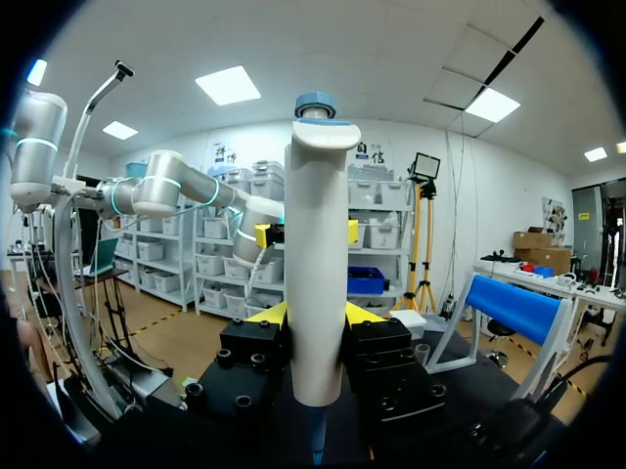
the spot at pixel (157, 310) / the spot at pixel (243, 146) distance (m) = 2.53
camera range to the spot at pixel (419, 303) (m) = 2.13
the spot at pixel (465, 86) depth (m) = 1.33
closest between the spot at pixel (231, 165) and the spot at pixel (157, 310) = spot at pixel (157, 310)
